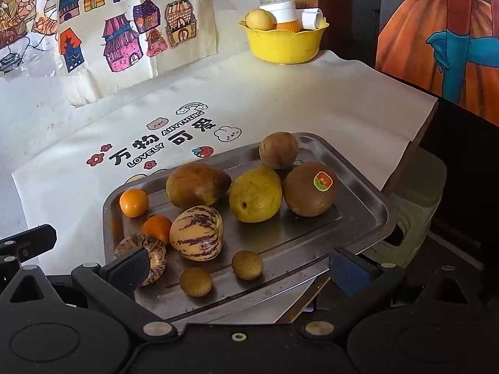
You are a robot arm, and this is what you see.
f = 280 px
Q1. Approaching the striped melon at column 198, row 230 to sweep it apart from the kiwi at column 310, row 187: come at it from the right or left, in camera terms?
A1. right

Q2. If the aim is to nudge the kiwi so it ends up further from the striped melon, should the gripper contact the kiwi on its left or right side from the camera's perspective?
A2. left

